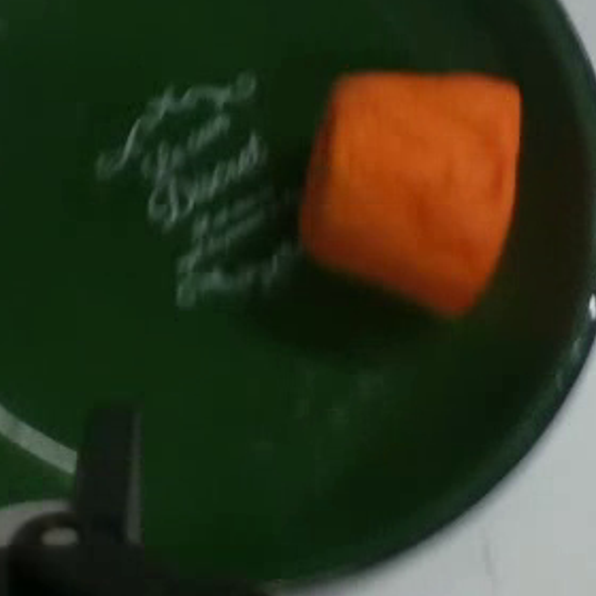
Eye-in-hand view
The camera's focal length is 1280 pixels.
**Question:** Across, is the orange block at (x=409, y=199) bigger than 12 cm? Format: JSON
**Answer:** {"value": false}

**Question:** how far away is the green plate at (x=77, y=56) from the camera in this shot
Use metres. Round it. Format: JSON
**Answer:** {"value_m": 0.38}

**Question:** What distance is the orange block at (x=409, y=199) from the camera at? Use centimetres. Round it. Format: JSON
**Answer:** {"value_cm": 34}

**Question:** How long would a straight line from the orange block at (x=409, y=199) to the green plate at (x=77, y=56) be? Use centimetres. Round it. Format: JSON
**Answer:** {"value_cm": 11}

